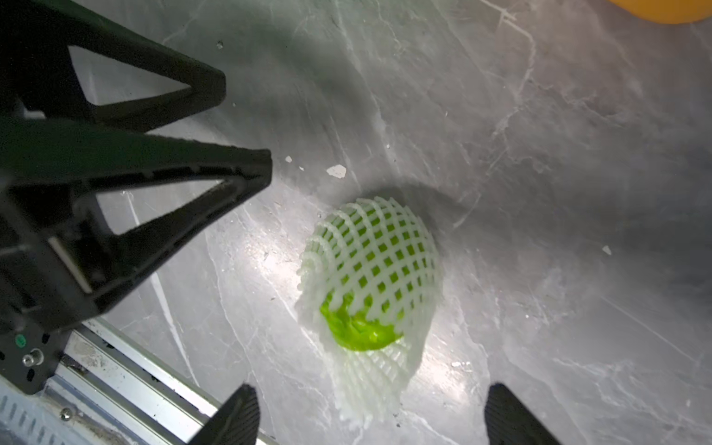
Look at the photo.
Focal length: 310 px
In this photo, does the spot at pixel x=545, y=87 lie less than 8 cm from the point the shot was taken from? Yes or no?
no
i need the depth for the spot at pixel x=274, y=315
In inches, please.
It's 9 in away.
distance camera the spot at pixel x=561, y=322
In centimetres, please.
19 cm from the camera.
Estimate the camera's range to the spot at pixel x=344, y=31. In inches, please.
I'd estimate 8 in.
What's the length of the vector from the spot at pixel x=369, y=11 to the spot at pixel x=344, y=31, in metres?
It comes to 0.02 m.
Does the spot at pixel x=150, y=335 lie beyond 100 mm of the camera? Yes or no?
yes
